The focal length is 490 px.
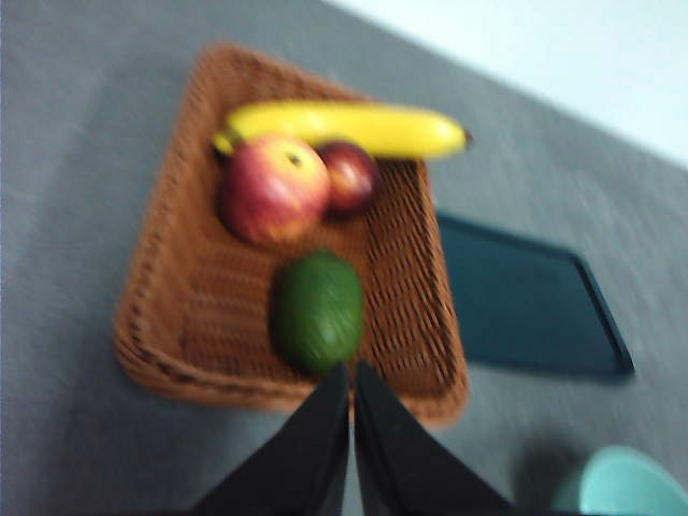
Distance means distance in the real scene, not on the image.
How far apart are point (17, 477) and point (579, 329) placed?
459 mm

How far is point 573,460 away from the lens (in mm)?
382

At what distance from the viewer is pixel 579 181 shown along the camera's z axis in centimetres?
68.8

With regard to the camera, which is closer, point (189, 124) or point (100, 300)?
point (100, 300)

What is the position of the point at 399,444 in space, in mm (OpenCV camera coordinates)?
(8, 31, 82)

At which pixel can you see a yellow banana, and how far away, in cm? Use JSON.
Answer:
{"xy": [345, 127], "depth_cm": 38.0}

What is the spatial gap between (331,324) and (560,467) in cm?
23.0

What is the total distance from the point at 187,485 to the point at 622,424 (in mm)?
373

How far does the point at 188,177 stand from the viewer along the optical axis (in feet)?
0.94

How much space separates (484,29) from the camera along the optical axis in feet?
2.32

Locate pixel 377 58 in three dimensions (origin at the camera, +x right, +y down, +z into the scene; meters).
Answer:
(0.032, -0.252, 0.615)

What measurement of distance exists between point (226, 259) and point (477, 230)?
0.28 meters

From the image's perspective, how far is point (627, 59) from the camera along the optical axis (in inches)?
30.24

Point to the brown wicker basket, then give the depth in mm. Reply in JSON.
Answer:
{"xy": [171, 324], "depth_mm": 272}

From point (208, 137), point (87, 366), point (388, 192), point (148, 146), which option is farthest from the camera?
point (388, 192)

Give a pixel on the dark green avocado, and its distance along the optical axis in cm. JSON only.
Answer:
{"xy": [318, 310], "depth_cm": 27.6}

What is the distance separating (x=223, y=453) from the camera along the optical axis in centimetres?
26.5

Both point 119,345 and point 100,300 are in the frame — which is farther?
point 100,300

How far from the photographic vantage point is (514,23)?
70.4cm

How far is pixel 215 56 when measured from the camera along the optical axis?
1.170 feet
